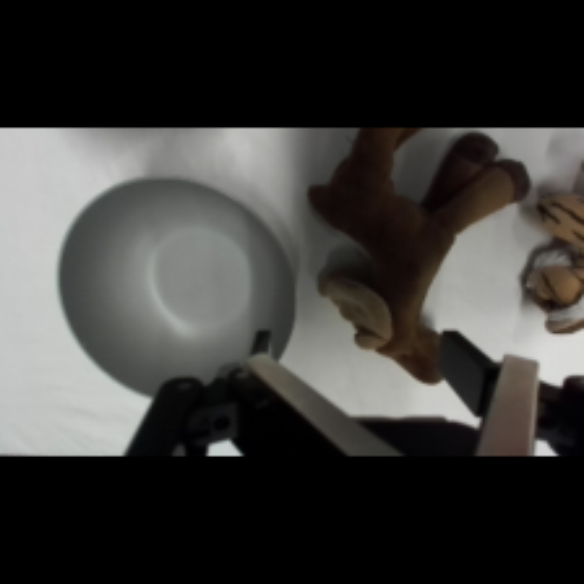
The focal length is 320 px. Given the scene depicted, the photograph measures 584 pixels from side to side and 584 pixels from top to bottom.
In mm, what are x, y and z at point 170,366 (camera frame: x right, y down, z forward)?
(-110, 63, 283)

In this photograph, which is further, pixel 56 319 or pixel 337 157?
pixel 56 319

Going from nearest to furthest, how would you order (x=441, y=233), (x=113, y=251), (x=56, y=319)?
(x=441, y=233), (x=113, y=251), (x=56, y=319)

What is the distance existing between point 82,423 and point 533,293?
452mm

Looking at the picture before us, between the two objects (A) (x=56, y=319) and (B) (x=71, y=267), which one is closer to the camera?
(B) (x=71, y=267)

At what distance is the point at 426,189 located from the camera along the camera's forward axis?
251 mm

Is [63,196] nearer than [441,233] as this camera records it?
No

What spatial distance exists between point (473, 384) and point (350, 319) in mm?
132

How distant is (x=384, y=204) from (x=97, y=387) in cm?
32.3

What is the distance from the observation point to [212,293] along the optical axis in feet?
0.930

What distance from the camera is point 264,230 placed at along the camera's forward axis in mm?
247

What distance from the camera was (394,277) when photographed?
226 millimetres

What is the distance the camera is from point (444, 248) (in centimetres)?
21.9

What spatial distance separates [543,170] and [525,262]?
7.1cm

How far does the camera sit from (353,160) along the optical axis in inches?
8.31

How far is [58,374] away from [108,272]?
0.477 ft

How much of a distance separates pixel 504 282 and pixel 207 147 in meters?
0.272

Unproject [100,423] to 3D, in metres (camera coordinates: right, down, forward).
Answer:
(-0.205, 0.136, 0.335)

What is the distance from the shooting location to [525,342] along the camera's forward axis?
285 millimetres

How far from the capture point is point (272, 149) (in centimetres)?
24.8

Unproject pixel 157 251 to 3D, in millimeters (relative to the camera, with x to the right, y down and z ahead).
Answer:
(-117, -39, 273)

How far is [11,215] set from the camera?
0.274 m

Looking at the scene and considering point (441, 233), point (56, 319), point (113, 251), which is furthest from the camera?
point (56, 319)
